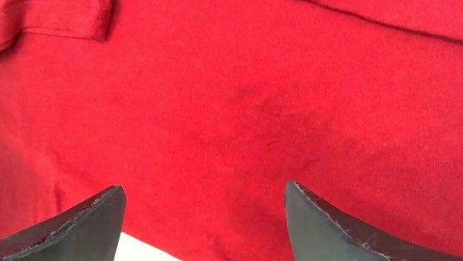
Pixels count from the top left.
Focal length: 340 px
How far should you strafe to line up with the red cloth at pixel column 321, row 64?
Just about 7.5 cm right.
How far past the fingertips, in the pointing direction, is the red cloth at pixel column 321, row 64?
Close to 10.4 cm.
